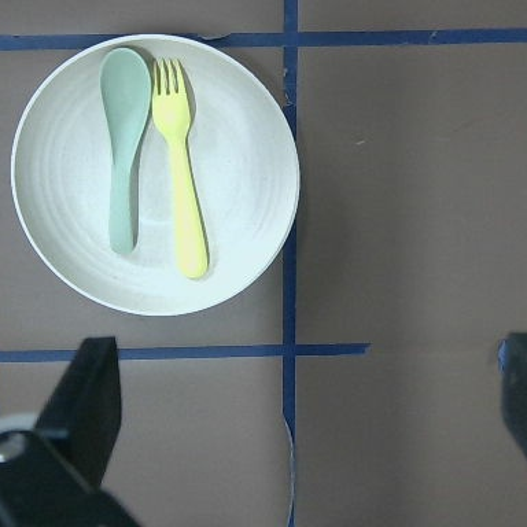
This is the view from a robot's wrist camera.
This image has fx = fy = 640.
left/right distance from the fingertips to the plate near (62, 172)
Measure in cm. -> Left by 16.1 centimetres.
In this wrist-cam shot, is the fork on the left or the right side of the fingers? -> Left.
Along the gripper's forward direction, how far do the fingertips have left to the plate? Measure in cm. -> 29.7 centimetres.
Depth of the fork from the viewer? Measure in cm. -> 45.5 centimetres.
